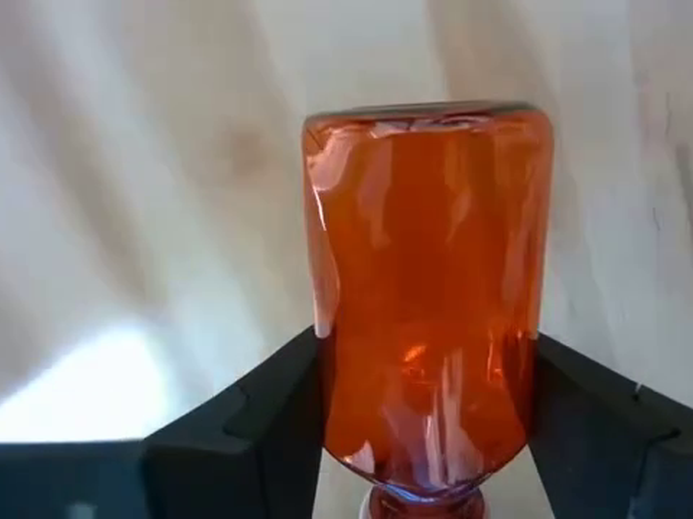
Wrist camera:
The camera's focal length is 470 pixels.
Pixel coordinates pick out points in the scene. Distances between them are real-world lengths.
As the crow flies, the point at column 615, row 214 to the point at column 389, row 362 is 88 mm.
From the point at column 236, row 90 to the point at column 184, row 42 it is 18 mm.
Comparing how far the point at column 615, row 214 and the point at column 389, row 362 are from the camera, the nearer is the point at column 389, row 362.
